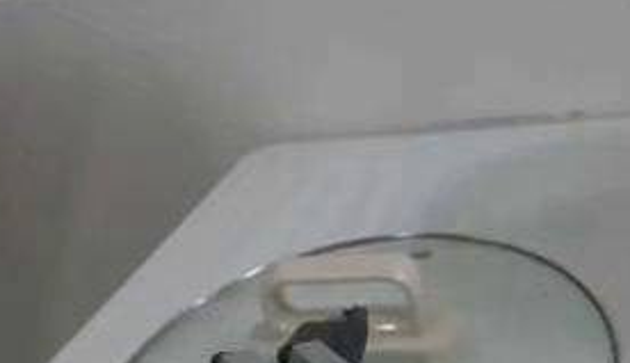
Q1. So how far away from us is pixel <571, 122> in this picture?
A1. Maybe 0.69 meters.

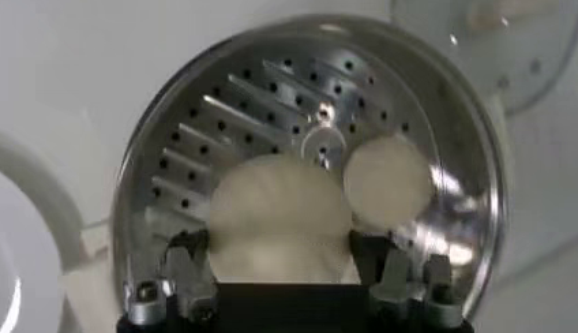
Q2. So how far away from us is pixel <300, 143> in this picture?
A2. Maybe 0.37 meters.

